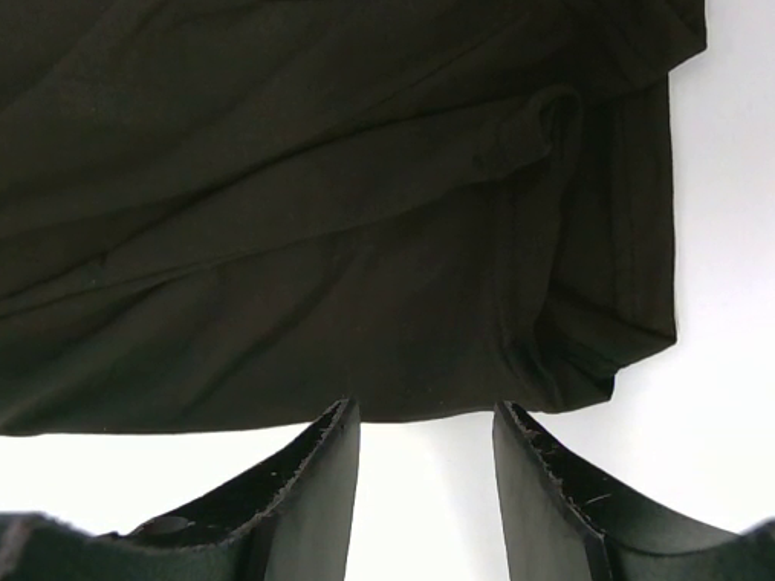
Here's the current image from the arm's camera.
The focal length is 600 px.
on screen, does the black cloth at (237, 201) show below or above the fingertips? above
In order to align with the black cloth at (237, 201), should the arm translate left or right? left
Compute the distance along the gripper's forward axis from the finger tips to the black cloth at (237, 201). 11.7 centimeters
